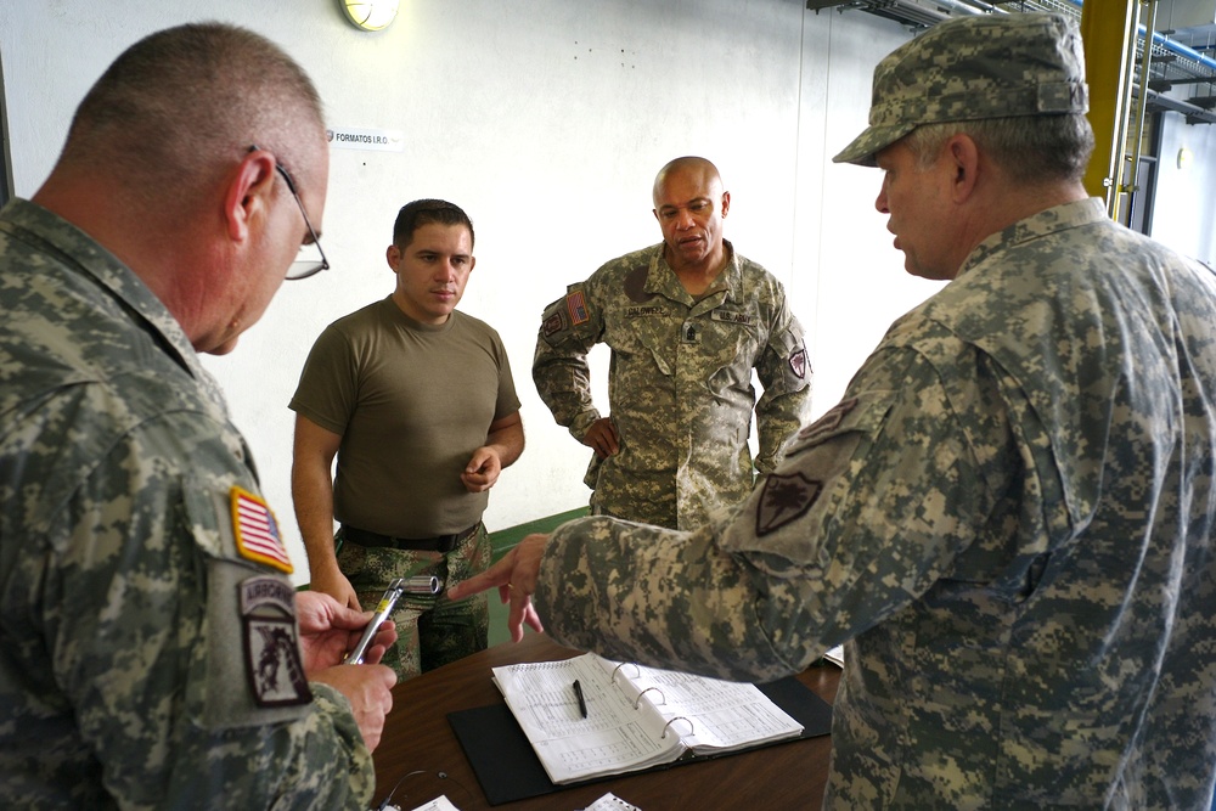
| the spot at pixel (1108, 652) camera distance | 1.12 m |
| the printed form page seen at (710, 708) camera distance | 1.51 m |
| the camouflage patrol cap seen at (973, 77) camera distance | 1.16 m |
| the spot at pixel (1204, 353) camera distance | 1.15 m |
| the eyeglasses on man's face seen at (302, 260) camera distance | 1.24 m |
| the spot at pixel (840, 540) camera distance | 1.06 m |
